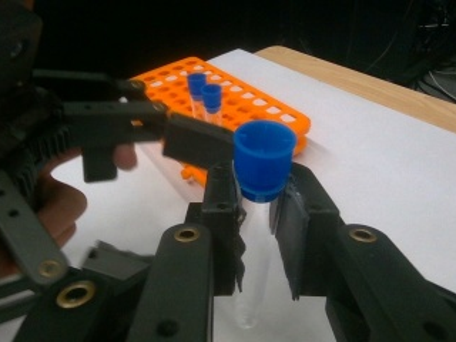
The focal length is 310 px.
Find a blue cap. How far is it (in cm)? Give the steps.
Location: (265, 138)
Edges: (265, 120), (265, 201)
Size in pixels = 201 - 120 = 81 px
Actual size ≈ 2.0 cm
Depth = focal length · actual size / size in pixels = 310 · 2.0 / 81 = 7.7 cm
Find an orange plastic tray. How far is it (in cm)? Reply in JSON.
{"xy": [248, 104], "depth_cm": 34.6}
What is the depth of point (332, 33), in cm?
144.0
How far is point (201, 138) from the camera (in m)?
0.158
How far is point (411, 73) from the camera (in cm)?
153.9
